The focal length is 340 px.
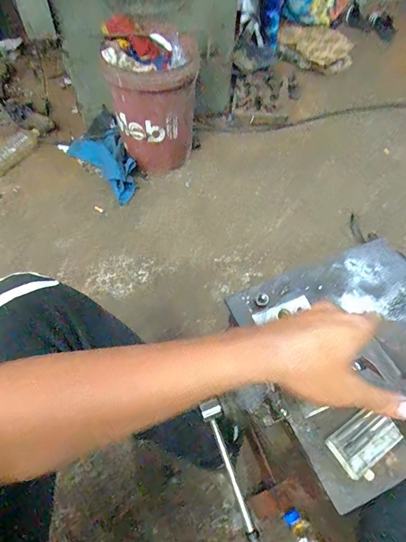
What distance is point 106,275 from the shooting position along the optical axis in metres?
1.04

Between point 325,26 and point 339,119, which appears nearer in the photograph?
point 339,119

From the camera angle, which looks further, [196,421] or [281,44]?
[281,44]

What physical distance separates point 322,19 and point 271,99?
0.74 meters

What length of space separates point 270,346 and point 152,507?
0.70m

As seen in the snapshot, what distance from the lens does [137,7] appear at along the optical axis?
1.09m

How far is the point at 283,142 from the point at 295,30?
2.552 feet

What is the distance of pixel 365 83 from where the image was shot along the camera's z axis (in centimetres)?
162.7

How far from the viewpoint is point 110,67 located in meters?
1.03

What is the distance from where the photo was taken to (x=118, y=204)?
47.93 inches

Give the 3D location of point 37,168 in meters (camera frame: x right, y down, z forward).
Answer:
(-0.604, -0.374, 1.252)

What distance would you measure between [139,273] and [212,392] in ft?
2.76

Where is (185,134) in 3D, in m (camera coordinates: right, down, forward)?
(-0.063, -0.480, 1.208)

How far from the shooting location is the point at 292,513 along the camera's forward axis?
728 mm

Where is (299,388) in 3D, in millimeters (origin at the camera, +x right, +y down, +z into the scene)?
(71, 87, 253)

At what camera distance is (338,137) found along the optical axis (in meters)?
1.40

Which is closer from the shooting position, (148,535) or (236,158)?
(148,535)

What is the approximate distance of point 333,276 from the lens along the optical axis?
25.53 inches

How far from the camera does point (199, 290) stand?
1062 millimetres

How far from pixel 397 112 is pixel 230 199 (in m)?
0.94

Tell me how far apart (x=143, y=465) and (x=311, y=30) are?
2.12 metres

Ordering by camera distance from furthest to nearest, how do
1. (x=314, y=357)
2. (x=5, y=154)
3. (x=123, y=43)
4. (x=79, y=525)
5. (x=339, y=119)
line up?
(x=339, y=119) > (x=5, y=154) > (x=123, y=43) > (x=79, y=525) > (x=314, y=357)

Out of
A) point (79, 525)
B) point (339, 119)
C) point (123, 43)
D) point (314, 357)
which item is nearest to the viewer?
point (314, 357)
